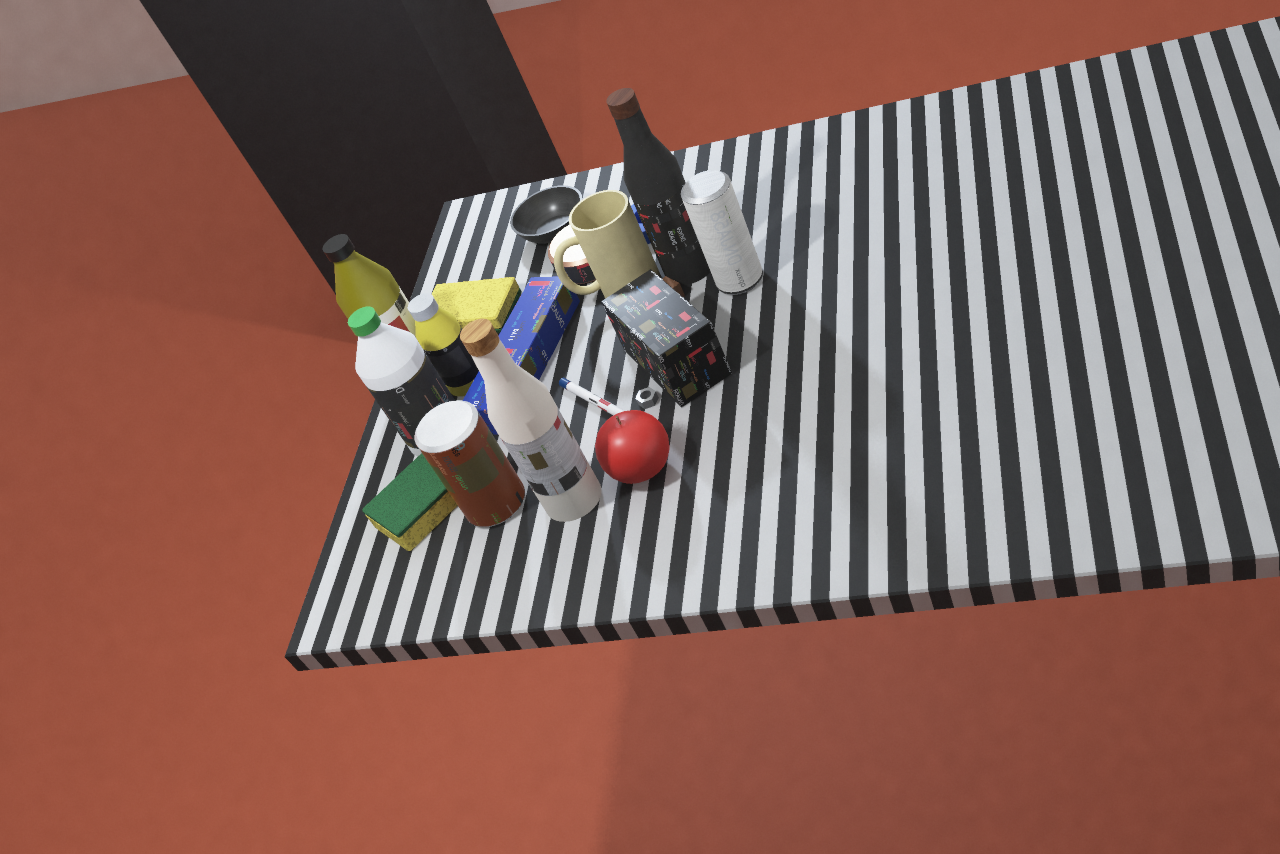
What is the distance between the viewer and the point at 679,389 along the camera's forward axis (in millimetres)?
1307

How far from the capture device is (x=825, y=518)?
116.2cm

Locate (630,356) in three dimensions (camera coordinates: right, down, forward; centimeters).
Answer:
(-1.0, -7.6, 140.1)

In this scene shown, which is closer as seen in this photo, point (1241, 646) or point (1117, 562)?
point (1117, 562)

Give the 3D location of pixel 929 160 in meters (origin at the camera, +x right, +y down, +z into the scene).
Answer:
(0.323, -0.298, 1.459)

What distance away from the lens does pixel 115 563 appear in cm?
286.7

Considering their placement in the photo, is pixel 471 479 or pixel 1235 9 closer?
pixel 471 479

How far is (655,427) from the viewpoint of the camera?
48.77 inches

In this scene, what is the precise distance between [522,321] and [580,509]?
0.280 m

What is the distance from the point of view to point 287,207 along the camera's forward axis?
9.212ft

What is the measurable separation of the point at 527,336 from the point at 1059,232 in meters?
0.563

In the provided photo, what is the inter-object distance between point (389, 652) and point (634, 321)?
0.405 meters

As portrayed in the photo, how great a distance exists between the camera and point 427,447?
4.013ft

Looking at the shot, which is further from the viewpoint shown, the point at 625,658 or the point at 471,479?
the point at 625,658

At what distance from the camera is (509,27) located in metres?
4.004

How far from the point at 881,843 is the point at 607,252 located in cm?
96.9

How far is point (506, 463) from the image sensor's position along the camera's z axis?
127.8cm
